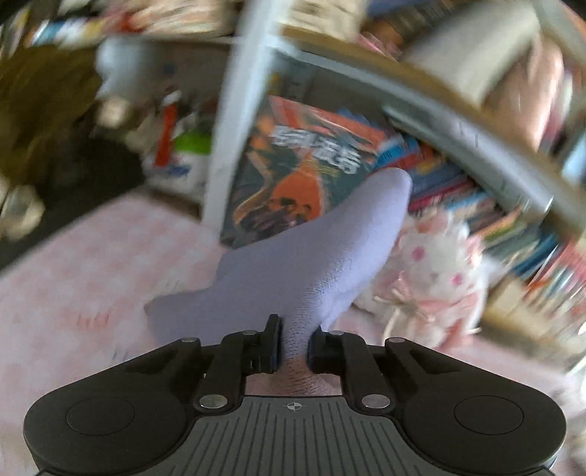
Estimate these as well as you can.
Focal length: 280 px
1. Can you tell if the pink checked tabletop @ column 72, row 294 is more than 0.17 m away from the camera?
Yes
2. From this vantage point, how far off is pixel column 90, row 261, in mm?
283
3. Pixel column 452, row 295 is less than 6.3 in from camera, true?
No
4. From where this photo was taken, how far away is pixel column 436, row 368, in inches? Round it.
3
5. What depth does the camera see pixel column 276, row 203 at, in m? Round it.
0.38
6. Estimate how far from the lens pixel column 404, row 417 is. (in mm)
50
